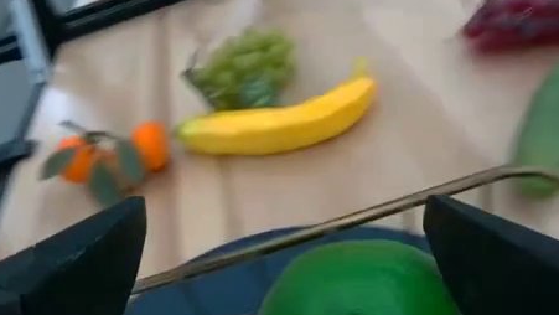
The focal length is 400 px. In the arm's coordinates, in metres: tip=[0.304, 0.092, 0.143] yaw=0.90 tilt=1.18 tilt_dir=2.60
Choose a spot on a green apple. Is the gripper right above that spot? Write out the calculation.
Green apple: pixel (362, 304)
Spot straight below the gripper: below the picture
Gap right in the picture ≈ 0.016 m
Gap up in the picture ≈ -0.026 m (measured in the arm's xy plane; from this camera angle, the point appears above the landing spot)
Picture right, in the arm's axes = (cos(yaw), sin(yaw)) = (cos(0.90), sin(0.90)) = (0.622, 0.783)
Picture up, in the arm's axes = (-sin(yaw), cos(yaw)) = (-0.783, 0.622)
Move = gap right × picture right + gap up × picture up = 0.016 × (0.622, 0.783) + (-0.026) × (-0.783, 0.622) = (0.030, -0.004) m
Goal = tip + move = (0.304, 0.092) + (0.030, -0.004) = (0.334, 0.088) m
Length of the move = √(0.030² + (-0.004)²) = 0.030 m
Lined up (within 0.02 m)? 0.030 ≥ 0.02, so no
